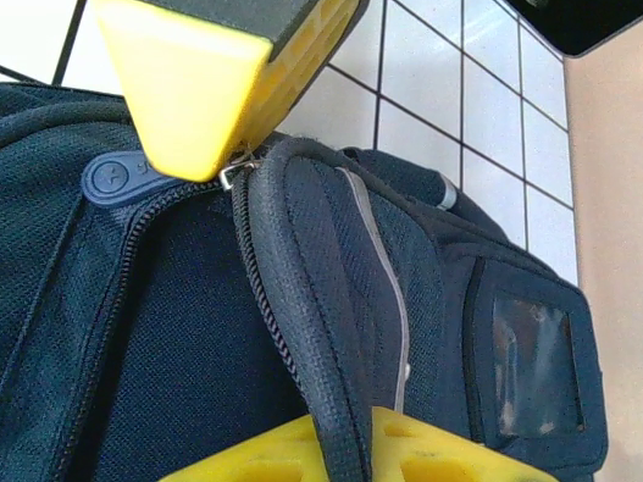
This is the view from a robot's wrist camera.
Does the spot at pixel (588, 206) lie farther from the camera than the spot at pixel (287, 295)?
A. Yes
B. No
A
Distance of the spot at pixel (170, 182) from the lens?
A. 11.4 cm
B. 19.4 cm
A
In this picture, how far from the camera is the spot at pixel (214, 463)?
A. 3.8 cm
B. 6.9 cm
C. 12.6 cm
B
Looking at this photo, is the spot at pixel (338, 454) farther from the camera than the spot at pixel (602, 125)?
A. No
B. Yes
A
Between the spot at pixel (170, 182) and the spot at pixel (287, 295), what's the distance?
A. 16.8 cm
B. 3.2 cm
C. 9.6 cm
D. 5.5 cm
D
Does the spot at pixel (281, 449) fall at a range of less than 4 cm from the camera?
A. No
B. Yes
A
